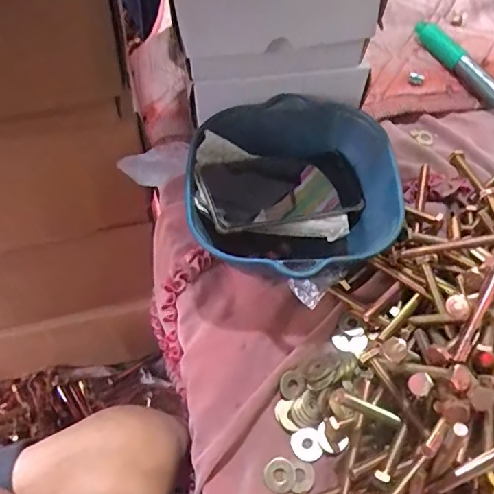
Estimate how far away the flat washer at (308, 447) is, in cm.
39.8
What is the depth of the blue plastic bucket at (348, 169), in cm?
47.5
